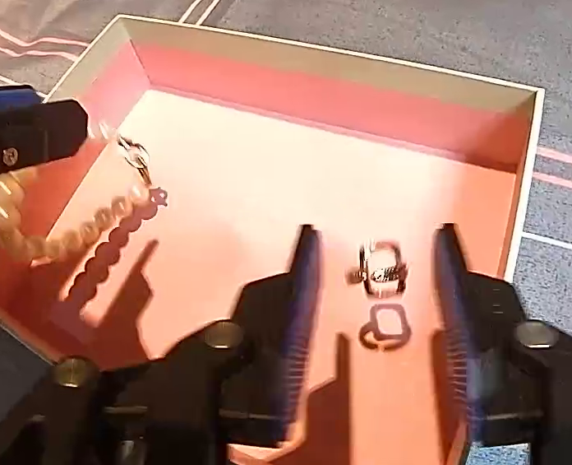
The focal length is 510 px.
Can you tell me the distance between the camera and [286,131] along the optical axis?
231mm

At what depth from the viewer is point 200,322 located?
7.72 inches

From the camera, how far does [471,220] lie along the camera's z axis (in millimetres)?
192

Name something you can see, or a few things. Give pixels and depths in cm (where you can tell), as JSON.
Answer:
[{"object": "pearl bracelet", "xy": [79, 231]}, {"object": "small silver ring", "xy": [382, 267]}, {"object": "shallow pink box", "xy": [325, 87], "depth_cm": 20.4}]

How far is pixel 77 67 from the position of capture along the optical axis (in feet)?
0.70

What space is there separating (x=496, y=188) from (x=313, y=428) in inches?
4.70

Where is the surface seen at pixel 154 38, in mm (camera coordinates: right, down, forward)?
(-65, -89, 224)

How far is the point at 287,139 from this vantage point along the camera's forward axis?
22.9 centimetres

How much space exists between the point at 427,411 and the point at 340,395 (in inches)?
1.20

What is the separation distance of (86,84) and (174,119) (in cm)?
4.9

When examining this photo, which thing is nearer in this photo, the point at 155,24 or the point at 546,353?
the point at 546,353

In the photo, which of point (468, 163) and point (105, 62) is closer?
point (468, 163)

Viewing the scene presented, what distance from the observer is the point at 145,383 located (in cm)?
7.7

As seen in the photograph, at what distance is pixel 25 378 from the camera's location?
0.20m

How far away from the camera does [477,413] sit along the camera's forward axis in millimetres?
66

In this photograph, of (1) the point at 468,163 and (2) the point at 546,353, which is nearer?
(2) the point at 546,353

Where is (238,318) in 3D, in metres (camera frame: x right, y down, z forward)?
(-0.009, 0.016, 0.091)

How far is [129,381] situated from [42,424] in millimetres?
17
